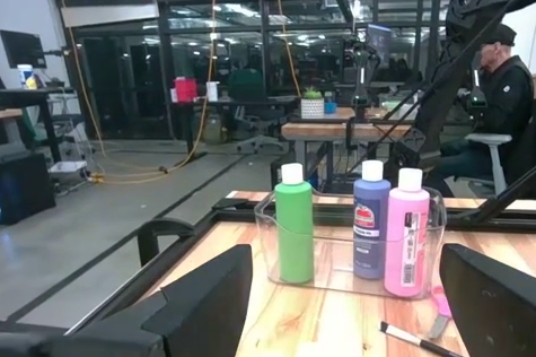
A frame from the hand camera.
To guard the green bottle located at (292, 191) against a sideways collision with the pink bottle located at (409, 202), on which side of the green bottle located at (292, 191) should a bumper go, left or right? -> Right.
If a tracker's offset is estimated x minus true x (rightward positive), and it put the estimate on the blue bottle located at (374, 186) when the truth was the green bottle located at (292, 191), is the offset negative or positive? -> Positive.
